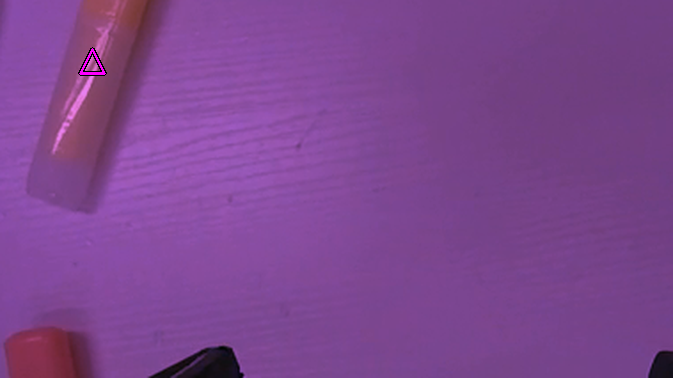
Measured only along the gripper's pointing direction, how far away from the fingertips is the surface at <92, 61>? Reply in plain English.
Close to 16.0 centimetres.
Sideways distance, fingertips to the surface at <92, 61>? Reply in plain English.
Close to 13.9 centimetres to the left.
